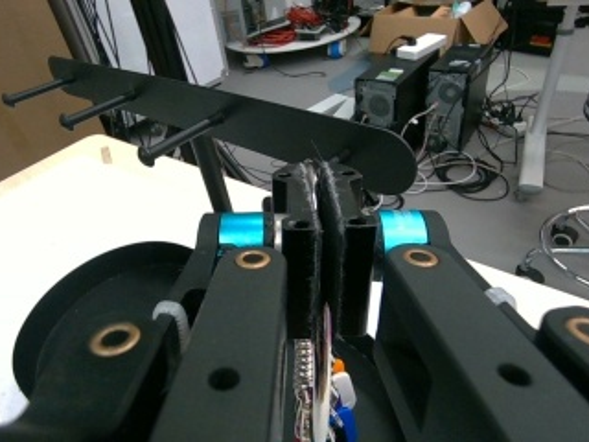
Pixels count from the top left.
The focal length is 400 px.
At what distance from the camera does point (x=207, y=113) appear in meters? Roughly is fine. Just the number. 0.2
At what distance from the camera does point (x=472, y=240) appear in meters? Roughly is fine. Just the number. 1.2
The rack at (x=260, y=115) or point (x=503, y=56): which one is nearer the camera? rack at (x=260, y=115)
